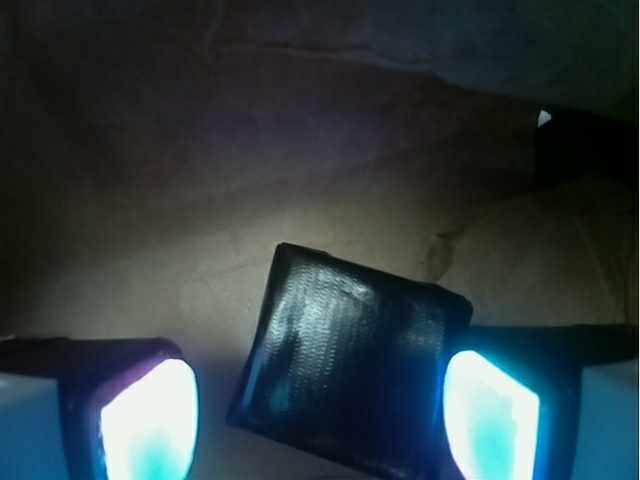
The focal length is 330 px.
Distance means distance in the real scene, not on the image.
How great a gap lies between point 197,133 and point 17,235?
0.062 meters

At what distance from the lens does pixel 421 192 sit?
3.69 inches

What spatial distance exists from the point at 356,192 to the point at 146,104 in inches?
2.27

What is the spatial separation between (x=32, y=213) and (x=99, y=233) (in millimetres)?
18

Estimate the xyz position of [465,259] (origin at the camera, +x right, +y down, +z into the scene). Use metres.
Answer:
(0.044, 0.004, 0.089)

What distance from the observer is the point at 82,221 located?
9.1 centimetres

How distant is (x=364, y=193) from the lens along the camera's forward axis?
0.309 ft

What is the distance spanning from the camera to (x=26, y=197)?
83 mm

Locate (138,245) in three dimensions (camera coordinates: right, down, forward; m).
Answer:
(-0.048, 0.000, 0.095)

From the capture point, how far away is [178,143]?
3.25 inches

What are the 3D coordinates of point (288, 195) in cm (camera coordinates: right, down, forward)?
(-0.4, -1.4, 9.4)

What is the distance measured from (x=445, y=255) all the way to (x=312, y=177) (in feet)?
0.141

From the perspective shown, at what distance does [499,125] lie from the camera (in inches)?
3.43

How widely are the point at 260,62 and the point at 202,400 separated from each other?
0.086 metres

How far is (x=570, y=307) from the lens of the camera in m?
0.083

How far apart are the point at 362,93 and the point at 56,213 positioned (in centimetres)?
8.9

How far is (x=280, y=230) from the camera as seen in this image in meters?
0.095

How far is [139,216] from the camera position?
92 millimetres
